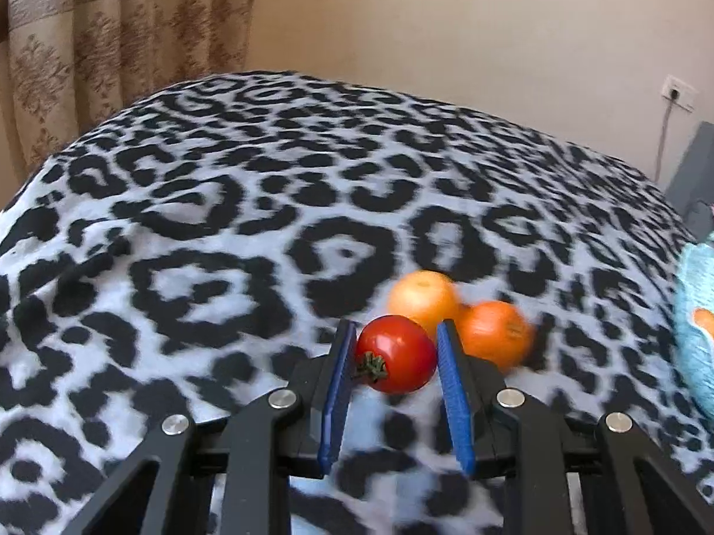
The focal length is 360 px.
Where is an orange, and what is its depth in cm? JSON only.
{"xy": [424, 296], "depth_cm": 16.9}
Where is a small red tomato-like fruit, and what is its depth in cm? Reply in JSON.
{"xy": [394, 357], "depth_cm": 11.5}
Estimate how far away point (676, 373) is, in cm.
20.3
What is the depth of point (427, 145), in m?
0.361
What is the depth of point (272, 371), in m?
0.157
